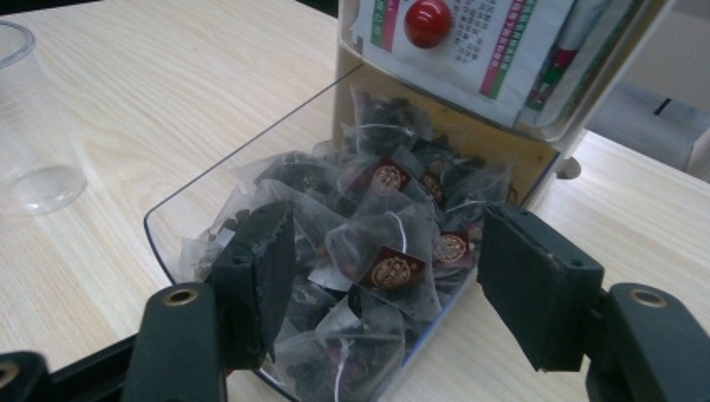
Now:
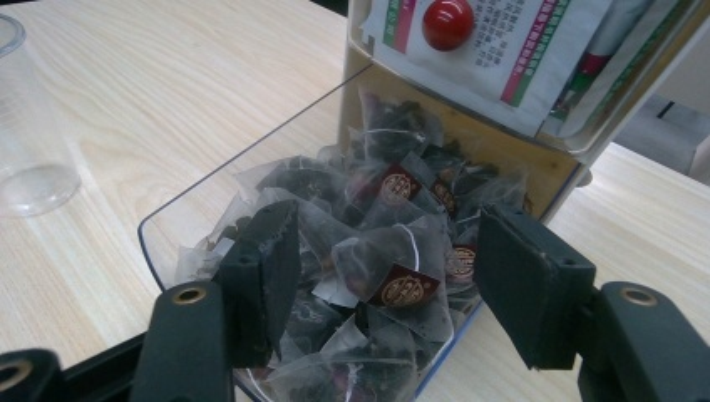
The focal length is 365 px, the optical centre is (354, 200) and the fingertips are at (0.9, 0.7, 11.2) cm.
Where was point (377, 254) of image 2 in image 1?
[367, 238]
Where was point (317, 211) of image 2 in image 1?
[312, 203]
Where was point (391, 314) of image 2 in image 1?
[381, 295]
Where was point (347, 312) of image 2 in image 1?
[340, 295]
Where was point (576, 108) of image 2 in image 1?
[550, 99]
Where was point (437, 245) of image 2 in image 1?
[425, 231]
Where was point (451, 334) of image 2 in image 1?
[438, 314]
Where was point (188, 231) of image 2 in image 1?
[190, 224]
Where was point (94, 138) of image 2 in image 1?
[99, 140]
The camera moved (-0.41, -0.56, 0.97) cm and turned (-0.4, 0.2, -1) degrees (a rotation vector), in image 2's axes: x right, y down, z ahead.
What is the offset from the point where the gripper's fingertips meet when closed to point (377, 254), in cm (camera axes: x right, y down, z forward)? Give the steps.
In image 1: (367, 238)
Lens distortion: small
Corrected for the turn = (367, 238) rotated by (0.4, -0.2, 1) degrees = (365, 236)
Disparity in y = 236 - 254 = -18 px
Pixels from centre = 236 - 200 = 36 px
Depth = (focal length × move down - pixels from centre × move ahead) / disparity = (365 × (-0.56) - 36 × 0.97) / (-18) = (-204.4 - 34.92) / (-18) = -239.32 / (-18) = 13.3 cm
Right of the camera = (x - centre x) × depth / focal length = (377 - 354) × 13.3 / 365 = 0.8 cm
Down from the camera = (y - centre y) × depth / focal length = (254 - 200) × 13.3 / 365 = 2.0 cm
Offset = (right, down, depth) - fingertips = (0.8, 2.0, 13.3) - (0.9, 0.7, 11.2) = (-0.1, 1.3, 2.1) cm
Would closing now pinch that exact spot? no
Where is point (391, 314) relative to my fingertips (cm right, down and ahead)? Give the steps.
In image 1: (381, 295)
Lens distortion: small
Corrected for the turn = (381, 295) rotated by (0.4, -0.2, 1) degrees = (378, 293)
Disparity in y = 293 - 314 = -21 px
Pixels from centre = 293 - 200 = 93 px
Depth = (focal length × move down - pixels from centre × move ahead) / disparity = (365 × (-0.56) - 93 × 0.97) / (-21) = (-204.4 - 90.21) / (-21) = -294.61 / (-21) = 14.0 cm
Right of the camera = (x - centre x) × depth / focal length = (391 - 354) × 14.0 / 365 = 1.4 cm
Down from the camera = (y - centre y) × depth / focal length = (314 - 200) × 14.0 / 365 = 4.4 cm
Offset = (right, down, depth) - fingertips = (1.4, 4.4, 14.0) - (0.9, 0.7, 11.2) = (0.5, 3.7, 2.8) cm
Would closing now pinch that exact spot? no
